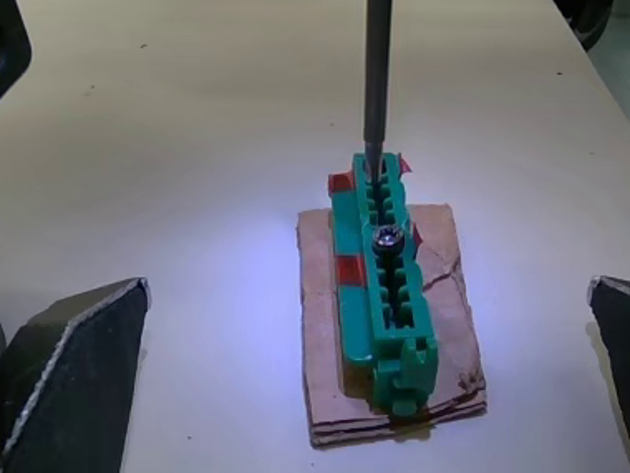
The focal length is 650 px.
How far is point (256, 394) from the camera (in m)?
0.100
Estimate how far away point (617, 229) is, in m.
0.123
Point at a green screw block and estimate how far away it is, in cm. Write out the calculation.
Pixel: (383, 314)
Endpoints: (336, 289), (422, 282)
Span in the image = √((422 - 336)² + (289 - 282)²) = 86 px
Physical span ≈ 1.3 cm
Distance = focal length × physical span / span in the image = 650 × 1.3 / 86 = 9.8 cm
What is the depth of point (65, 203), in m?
0.132
